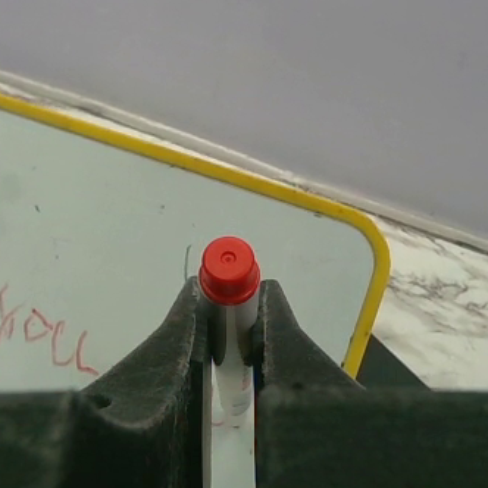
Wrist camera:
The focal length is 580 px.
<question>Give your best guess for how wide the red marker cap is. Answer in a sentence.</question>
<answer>It measures about 10 millimetres.</answer>
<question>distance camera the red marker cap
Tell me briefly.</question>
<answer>98 millimetres or so.</answer>
